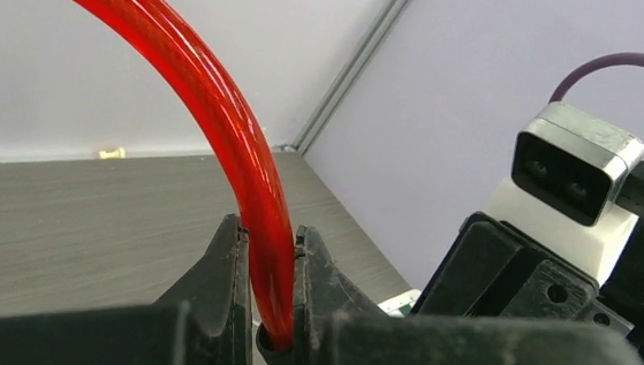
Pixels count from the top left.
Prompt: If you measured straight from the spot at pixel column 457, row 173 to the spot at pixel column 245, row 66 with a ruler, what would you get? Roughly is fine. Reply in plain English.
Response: The spot at pixel column 457, row 173 and the spot at pixel column 245, row 66 sit about 17 inches from each other.

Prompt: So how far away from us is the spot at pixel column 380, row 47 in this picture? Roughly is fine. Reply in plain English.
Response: From the lens, the spot at pixel column 380, row 47 is about 39 inches away.

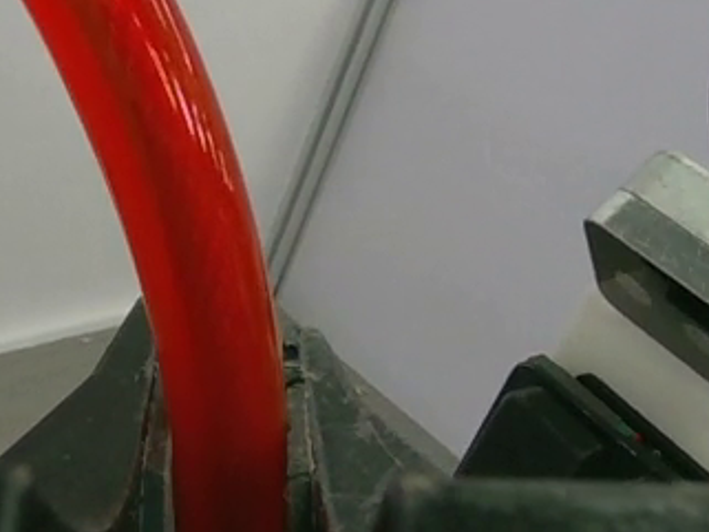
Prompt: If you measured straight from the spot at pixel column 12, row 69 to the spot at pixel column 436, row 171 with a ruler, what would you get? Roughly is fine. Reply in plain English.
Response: The spot at pixel column 12, row 69 and the spot at pixel column 436, row 171 sit about 18 inches from each other.

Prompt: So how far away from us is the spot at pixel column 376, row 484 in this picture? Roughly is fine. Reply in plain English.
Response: From the lens, the spot at pixel column 376, row 484 is about 3 inches away.

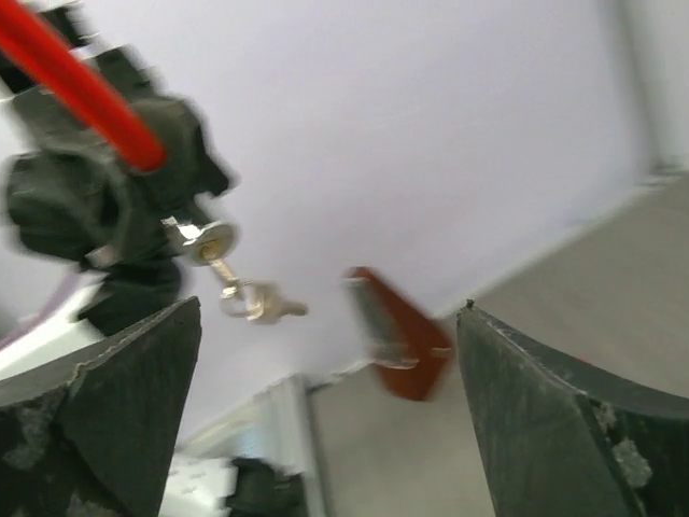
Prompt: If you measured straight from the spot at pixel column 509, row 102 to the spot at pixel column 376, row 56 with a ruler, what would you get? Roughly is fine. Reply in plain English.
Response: The spot at pixel column 509, row 102 and the spot at pixel column 376, row 56 sit about 9 inches from each other.

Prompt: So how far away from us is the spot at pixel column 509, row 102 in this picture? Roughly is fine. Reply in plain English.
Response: From the lens, the spot at pixel column 509, row 102 is about 29 inches away.

